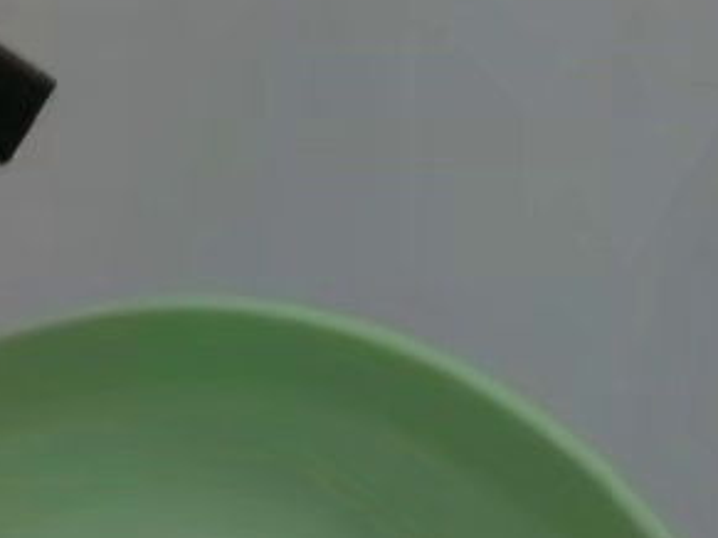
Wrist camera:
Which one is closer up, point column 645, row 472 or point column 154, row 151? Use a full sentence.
Of point column 645, row 472 and point column 154, row 151, the one in front from the camera's view is point column 645, row 472.

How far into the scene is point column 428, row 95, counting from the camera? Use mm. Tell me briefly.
Point column 428, row 95 is at a depth of 495 mm.

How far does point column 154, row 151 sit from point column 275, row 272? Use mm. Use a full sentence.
Measured in 3D, the distance from point column 275, row 272 to point column 154, row 151 is 69 mm.

